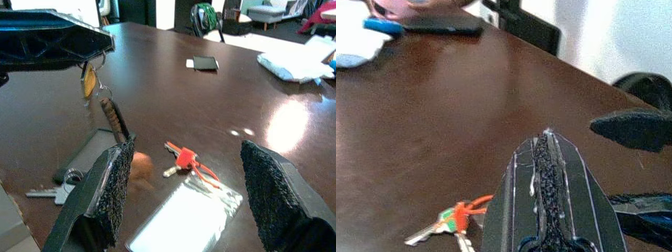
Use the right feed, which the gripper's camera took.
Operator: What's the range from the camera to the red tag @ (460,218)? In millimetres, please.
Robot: 256
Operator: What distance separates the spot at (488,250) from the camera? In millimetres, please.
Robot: 68
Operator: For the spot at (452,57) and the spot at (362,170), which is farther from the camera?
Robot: spot at (452,57)
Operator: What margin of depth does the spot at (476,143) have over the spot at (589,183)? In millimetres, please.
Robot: 255
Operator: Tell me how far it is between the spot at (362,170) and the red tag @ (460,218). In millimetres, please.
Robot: 112
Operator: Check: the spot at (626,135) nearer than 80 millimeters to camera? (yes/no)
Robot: no
